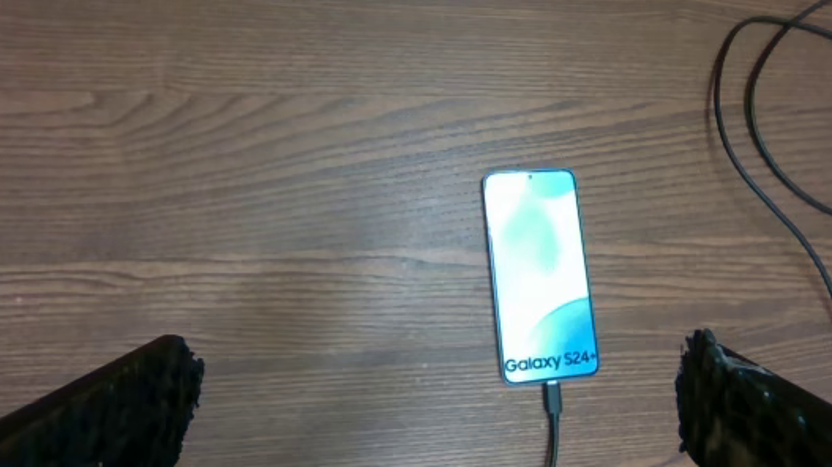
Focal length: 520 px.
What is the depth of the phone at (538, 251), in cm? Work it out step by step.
Real size ≈ 15.7 cm
Endpoints: (530, 170), (551, 379)
Apparent size = sqrt((551 - 530)^2 + (379 - 170)^2) = 210 px
Distance = focal length * real size / apparent size = 520 * 15.7 / 210 = 38.9 cm
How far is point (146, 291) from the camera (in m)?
0.349
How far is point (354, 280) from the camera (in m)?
0.373
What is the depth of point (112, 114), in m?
0.369
